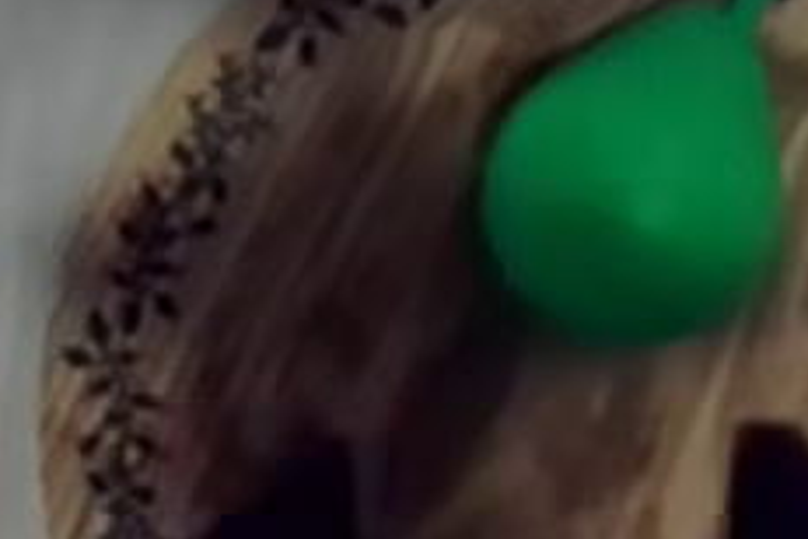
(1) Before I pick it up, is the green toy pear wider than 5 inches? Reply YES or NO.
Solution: NO
